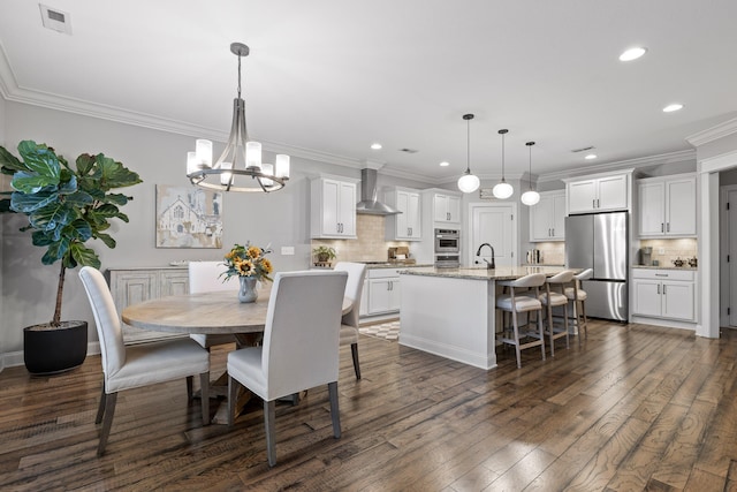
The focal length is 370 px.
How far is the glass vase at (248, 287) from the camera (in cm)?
256.8
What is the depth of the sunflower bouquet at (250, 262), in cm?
255.9
